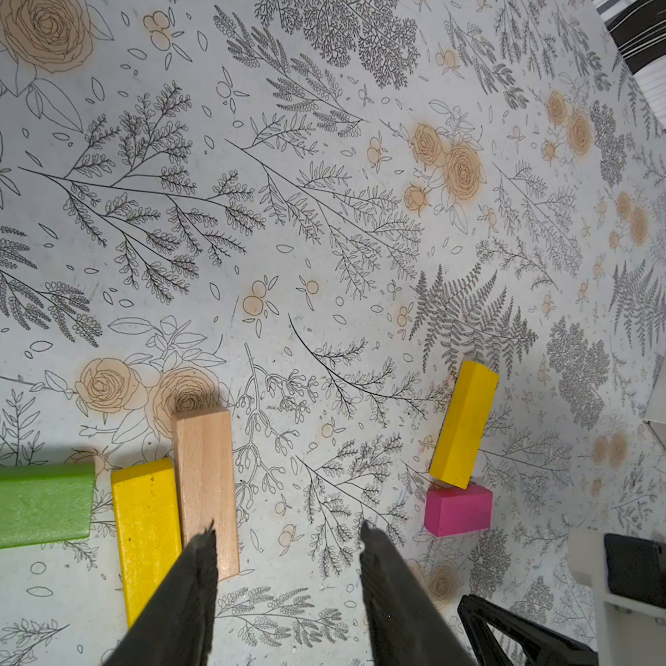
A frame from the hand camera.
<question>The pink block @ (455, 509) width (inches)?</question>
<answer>That'd be about 1.4 inches.</answer>
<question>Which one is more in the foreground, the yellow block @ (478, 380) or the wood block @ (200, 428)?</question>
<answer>Looks like the wood block.</answer>
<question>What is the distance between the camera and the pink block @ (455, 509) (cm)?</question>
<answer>29.2 centimetres from the camera.</answer>
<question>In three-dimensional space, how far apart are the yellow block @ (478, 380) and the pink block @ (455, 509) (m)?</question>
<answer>Approximately 0.096 metres.</answer>
